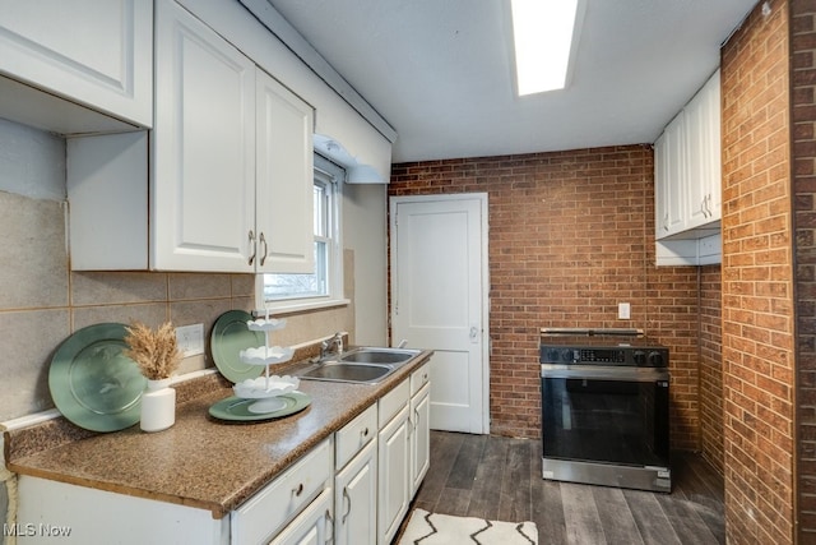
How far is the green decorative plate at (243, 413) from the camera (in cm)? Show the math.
Endpoints: (208, 411), (310, 403)
Physical size: about 36.1 cm
Size in the image = sqrt((310 - 208)^2 + (411 - 403)^2) = 102 px
Focal length: about 420 px
Distance = focal length * physical size / size in the image = 420 * 36.1 / 102 = 148.6 cm
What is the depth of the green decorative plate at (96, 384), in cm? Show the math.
Endpoints: (97, 323), (97, 432)
Physical size: about 33.0 cm
Size in the image = 432 - 323 = 109 px
Distance = focal length * physical size / size in the image = 420 * 33.0 / 109 = 127.2 cm
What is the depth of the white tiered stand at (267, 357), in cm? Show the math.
Endpoints: (268, 311), (249, 411)
Physical size: about 34.8 cm
Size in the image = sqrt((268 - 249)^2 + (411 - 311)^2) = 102 px
Distance = focal length * physical size / size in the image = 420 * 34.8 / 102 = 143.3 cm
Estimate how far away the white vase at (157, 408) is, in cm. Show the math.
Endpoints: (158, 379), (157, 432)
Physical size: about 15.7 cm
Size in the image = sqrt((158 - 157)^2 + (432 - 379)^2) = 53 px
Distance = focal length * physical size / size in the image = 420 * 15.7 / 53 = 124.4 cm
